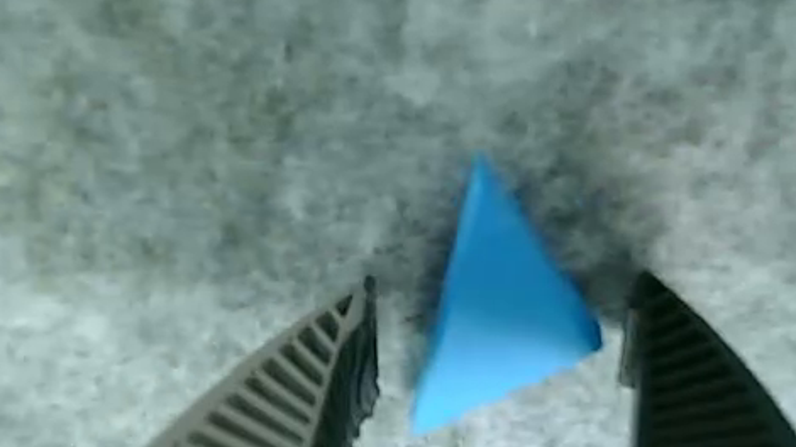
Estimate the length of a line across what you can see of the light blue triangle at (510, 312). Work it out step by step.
Real size ~ 2.6 cm
Edge pixels: (441, 295), (602, 336)
Apparent size = sqrt((602 - 441)**2 + (336 - 295)**2) = 166 px
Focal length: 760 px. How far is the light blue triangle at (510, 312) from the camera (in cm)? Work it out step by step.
Depth = focal length * real size / apparent size = 760 * 2.6 / 166 = 11.9 cm
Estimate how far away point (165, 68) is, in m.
0.108
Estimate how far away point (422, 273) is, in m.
0.122
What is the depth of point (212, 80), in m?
0.108
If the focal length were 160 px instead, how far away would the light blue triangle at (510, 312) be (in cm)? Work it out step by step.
Depth = focal length * real size / apparent size = 160 * 2.6 / 166 = 2.5 cm
